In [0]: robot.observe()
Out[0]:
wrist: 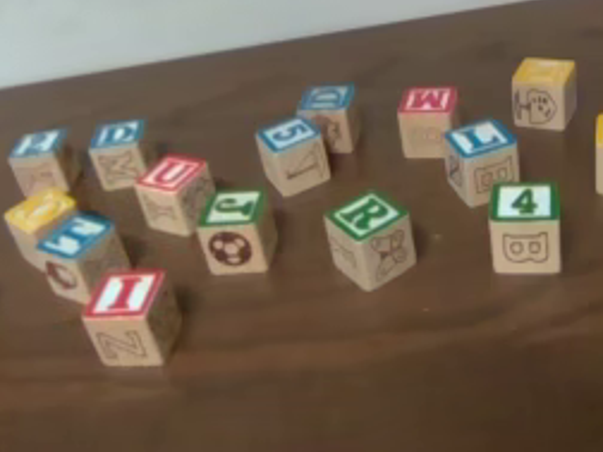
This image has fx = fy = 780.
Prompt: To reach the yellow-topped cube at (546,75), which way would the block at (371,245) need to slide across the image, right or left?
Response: right

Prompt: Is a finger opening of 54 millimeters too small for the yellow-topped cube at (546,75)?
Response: no

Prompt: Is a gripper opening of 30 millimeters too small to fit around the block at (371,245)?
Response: yes

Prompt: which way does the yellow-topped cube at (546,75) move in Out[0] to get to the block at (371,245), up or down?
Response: down

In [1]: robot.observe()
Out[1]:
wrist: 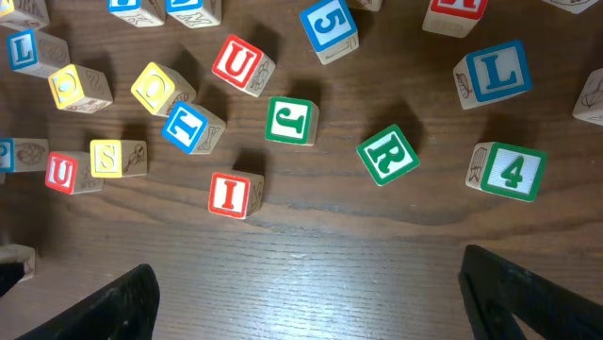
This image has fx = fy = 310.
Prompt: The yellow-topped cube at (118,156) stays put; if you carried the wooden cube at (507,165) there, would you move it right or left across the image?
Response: left

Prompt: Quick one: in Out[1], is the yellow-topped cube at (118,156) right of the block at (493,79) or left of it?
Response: left

